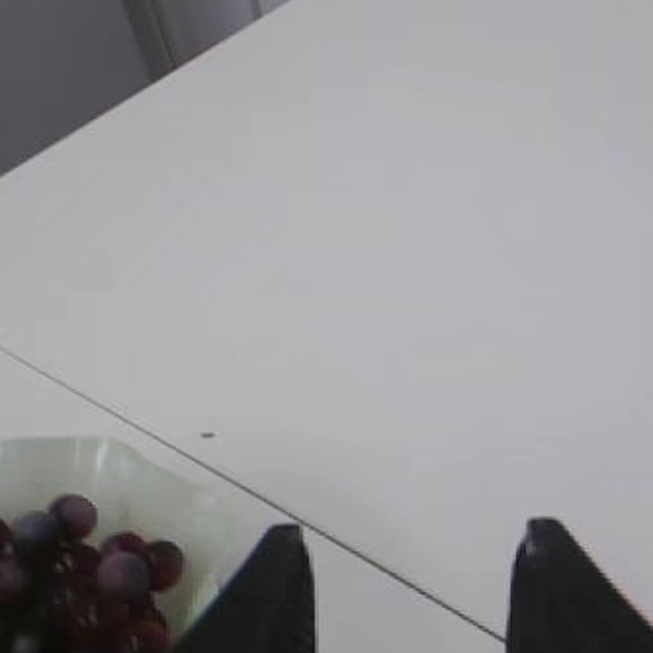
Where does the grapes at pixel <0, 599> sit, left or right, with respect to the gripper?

Left.

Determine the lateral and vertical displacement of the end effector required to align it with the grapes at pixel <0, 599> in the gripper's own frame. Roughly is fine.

Left 14 centimeters; down 15 centimeters.

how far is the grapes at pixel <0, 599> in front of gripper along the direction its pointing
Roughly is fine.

Approx. 18 centimeters.

